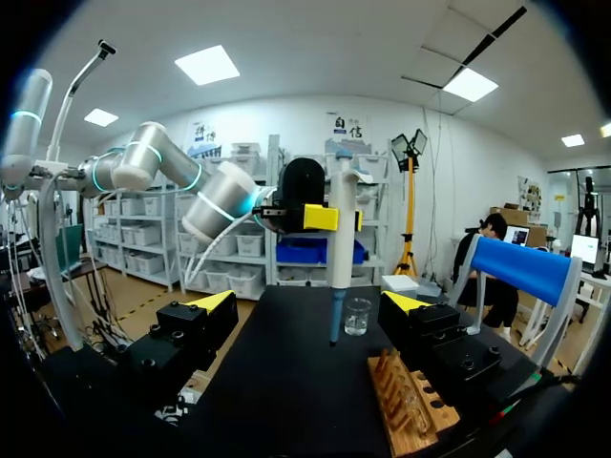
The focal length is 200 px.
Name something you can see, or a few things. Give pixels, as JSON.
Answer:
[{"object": "rack", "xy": [406, 405]}, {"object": "beaker", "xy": [358, 316]}]

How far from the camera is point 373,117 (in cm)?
234.4

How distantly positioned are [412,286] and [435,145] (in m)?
2.627

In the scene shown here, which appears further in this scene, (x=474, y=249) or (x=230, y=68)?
(x=230, y=68)

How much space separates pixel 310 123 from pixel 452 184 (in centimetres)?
216.8

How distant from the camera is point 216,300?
0.085m

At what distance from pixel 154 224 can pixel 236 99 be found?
2241 millimetres

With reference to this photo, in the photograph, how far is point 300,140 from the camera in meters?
2.398

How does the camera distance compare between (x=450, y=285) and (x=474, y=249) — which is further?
(x=450, y=285)

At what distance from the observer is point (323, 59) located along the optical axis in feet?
5.287

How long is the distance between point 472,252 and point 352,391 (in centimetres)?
37.5

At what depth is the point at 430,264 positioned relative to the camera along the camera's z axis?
94.49 inches

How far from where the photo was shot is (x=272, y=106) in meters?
2.385

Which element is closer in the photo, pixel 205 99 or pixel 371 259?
pixel 371 259

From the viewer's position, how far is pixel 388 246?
1.987m

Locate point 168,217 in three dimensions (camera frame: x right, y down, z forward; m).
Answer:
(-1.773, -0.072, 2.089)

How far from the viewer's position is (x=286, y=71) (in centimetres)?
183.0

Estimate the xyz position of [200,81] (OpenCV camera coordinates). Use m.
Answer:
(-1.333, -1.719, 1.732)
